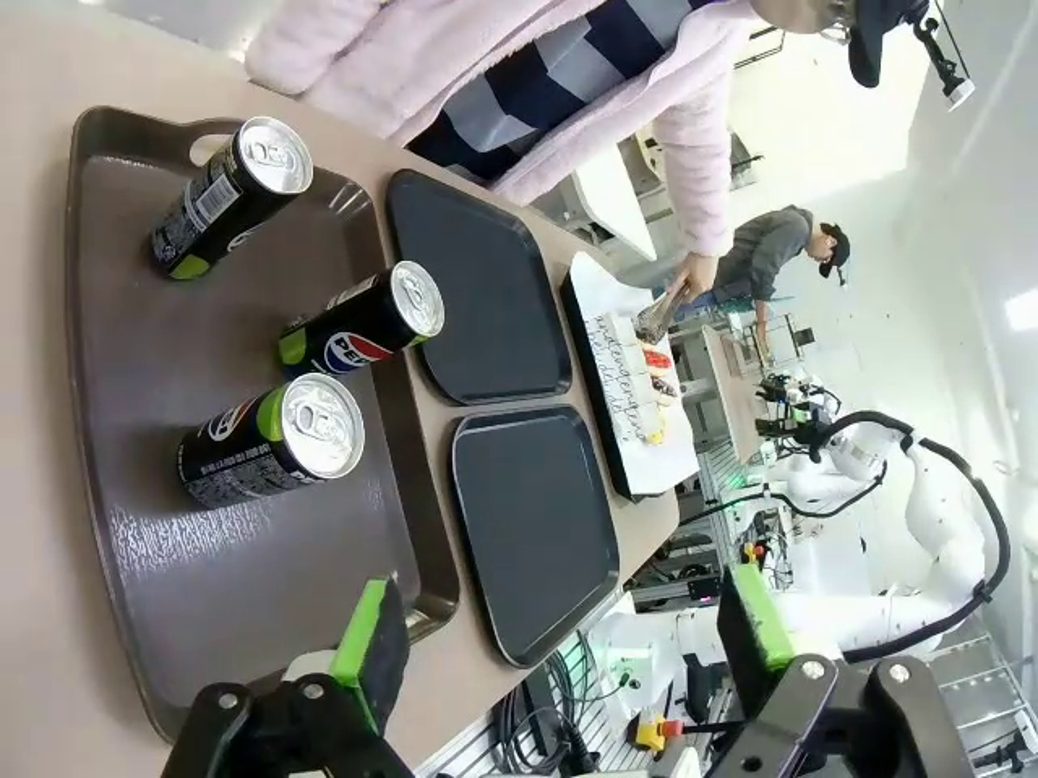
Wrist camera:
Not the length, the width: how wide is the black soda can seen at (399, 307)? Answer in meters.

The real-world width of the black soda can seen at (399, 307) is close to 0.048 meters.

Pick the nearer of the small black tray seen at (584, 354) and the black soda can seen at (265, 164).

Looking at the small black tray seen at (584, 354) and the black soda can seen at (265, 164), the camera sits closer to the black soda can.

